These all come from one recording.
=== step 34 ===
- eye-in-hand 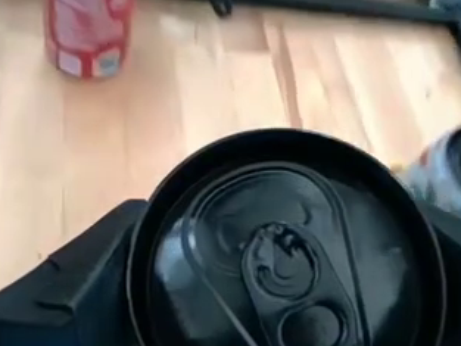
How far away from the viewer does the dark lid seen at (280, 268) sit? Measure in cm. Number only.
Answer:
8.3
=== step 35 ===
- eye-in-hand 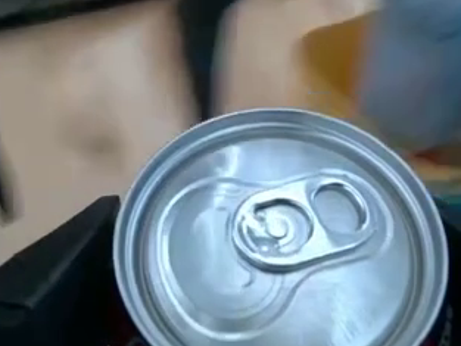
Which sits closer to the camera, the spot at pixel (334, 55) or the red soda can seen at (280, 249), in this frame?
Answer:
red soda can seen at (280, 249)
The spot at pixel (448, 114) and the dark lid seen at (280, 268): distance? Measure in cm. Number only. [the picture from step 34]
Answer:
48.5
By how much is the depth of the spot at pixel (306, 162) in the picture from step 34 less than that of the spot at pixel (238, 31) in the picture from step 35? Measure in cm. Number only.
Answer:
35.4
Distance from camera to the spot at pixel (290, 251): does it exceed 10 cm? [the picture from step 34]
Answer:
nope
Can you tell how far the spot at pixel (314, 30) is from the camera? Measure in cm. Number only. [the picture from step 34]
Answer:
50.5
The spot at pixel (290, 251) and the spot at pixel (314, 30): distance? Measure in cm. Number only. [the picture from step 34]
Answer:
46.0
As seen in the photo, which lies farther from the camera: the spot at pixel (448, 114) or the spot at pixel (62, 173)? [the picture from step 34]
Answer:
spot at pixel (448, 114)
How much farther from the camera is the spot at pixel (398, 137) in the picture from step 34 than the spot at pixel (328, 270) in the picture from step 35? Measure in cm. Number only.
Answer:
38.6
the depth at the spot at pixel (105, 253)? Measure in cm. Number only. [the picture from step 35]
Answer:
8.6
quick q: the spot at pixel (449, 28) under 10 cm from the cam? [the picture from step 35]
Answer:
nope
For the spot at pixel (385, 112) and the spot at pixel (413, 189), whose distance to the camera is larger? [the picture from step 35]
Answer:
spot at pixel (385, 112)
